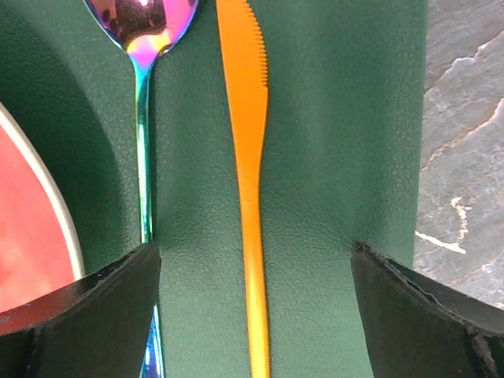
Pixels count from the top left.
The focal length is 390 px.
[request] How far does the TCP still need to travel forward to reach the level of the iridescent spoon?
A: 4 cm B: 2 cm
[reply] A
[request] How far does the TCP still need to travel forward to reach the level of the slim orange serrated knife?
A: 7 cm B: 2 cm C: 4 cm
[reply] C
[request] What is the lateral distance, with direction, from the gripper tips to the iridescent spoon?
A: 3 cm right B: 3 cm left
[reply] B
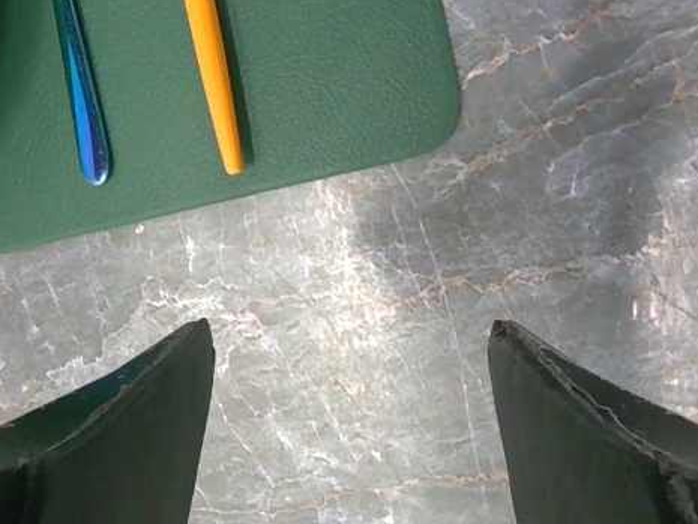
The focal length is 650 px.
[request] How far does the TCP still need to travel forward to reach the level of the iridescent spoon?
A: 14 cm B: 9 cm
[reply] B
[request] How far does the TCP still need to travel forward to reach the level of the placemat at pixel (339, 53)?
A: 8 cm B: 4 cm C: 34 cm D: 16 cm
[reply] A
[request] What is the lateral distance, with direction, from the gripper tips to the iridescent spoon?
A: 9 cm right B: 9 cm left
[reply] B
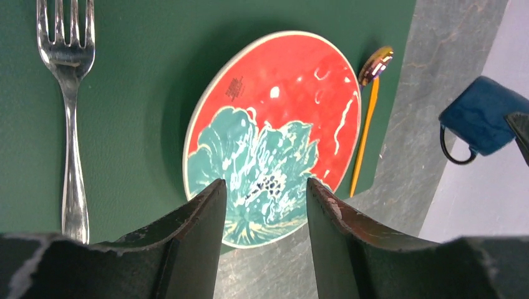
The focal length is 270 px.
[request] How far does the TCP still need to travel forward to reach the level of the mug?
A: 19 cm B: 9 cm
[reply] A
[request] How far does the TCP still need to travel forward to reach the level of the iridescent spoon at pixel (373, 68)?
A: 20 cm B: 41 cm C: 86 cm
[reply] A
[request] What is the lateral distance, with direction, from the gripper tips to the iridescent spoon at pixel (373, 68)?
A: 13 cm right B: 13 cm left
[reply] A
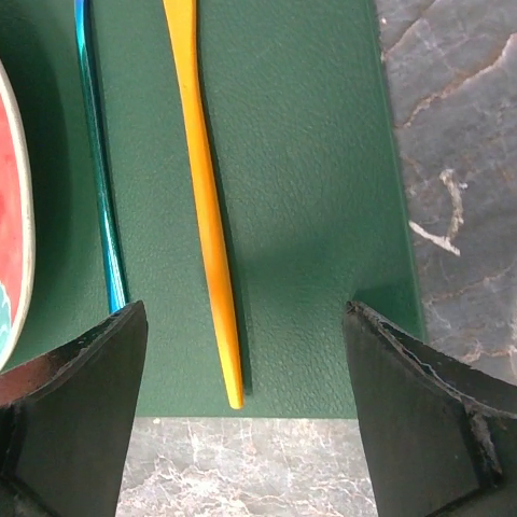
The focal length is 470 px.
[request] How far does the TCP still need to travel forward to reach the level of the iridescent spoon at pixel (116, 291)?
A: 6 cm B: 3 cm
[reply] B
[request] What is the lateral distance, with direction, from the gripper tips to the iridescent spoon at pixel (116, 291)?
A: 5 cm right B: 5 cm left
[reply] B
